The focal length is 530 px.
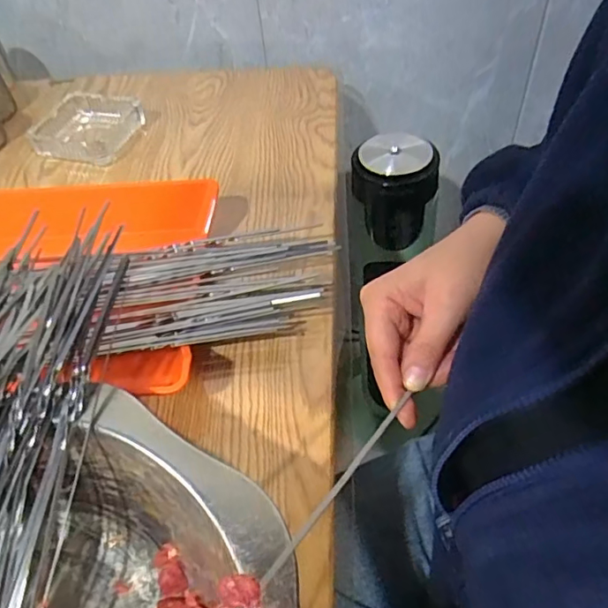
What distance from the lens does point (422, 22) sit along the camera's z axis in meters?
0.78

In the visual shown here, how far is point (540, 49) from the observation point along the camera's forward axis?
2.667ft

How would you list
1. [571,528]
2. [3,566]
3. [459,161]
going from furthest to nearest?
1. [459,161]
2. [3,566]
3. [571,528]

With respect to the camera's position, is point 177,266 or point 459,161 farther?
point 459,161

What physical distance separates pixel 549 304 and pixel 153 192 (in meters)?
0.39

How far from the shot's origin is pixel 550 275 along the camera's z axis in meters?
0.25

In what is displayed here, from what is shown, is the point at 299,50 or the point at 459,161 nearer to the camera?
the point at 299,50

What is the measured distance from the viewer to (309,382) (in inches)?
16.72

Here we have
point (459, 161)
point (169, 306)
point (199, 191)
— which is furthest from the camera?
point (459, 161)

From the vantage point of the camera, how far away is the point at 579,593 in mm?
205

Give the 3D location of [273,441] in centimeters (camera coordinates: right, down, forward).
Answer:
(-2.3, 10.2, 39.3)

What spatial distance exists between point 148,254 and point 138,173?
6.48 inches

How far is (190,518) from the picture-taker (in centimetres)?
30.4

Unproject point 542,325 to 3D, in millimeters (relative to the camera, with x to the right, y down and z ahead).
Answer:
(111, 10, 245)

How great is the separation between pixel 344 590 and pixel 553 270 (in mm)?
286

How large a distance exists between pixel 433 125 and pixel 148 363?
2.180 feet

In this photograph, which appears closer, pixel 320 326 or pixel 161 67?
pixel 320 326

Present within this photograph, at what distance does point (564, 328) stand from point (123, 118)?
0.57 metres

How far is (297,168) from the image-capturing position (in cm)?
61.8

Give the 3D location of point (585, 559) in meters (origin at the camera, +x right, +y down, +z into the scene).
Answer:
(0.108, 0.098, 0.203)

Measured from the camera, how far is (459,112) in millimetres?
875

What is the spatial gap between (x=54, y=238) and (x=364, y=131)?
1.802 ft

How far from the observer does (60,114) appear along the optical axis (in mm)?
655
